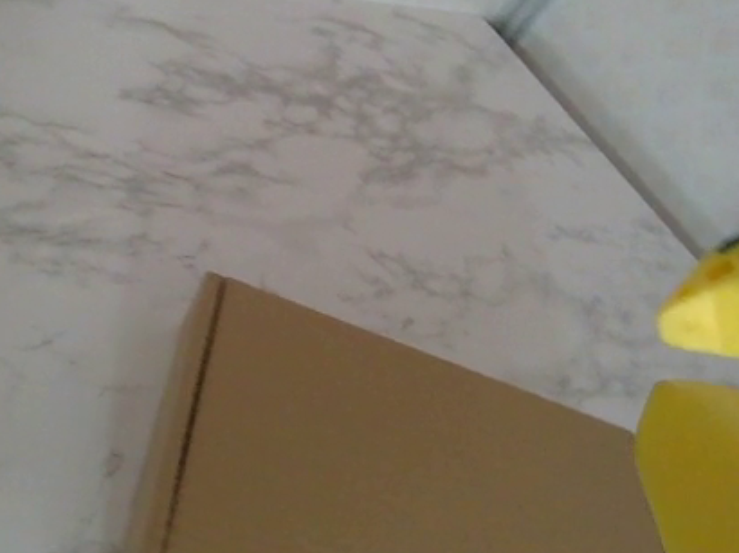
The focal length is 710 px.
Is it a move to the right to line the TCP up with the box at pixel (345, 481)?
Yep
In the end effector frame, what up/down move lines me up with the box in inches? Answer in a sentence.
The tool-frame vertical offset from the gripper line to the box comes out to 8 inches down.
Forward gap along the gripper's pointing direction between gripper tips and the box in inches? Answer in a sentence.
The remaining forward travel before the fingers are even with the box is 6 inches.
